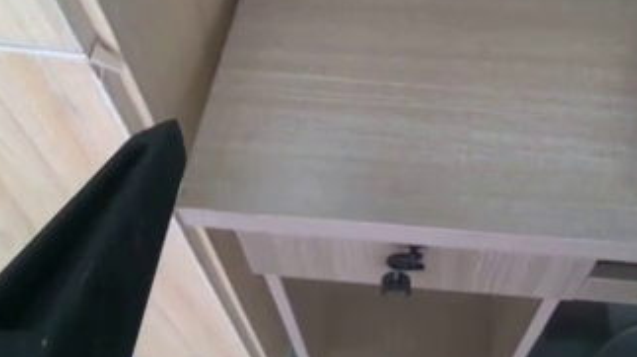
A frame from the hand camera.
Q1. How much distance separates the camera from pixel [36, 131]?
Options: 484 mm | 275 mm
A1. 484 mm

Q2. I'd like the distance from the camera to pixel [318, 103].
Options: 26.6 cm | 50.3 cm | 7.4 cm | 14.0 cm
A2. 50.3 cm

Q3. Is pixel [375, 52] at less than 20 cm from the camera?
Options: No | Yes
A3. No

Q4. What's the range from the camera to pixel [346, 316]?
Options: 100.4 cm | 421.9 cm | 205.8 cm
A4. 100.4 cm

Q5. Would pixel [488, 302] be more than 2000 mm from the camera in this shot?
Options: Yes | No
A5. No

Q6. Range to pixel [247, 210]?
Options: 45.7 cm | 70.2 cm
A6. 45.7 cm

